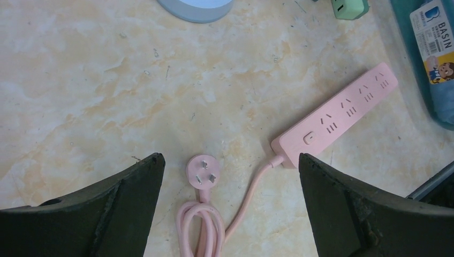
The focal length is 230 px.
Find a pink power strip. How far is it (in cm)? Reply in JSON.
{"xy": [314, 133], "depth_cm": 27.7}
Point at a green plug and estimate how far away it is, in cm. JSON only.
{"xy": [344, 13], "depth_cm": 35.0}
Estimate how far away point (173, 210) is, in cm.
24.1
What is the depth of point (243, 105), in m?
0.29
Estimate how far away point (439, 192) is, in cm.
37.3
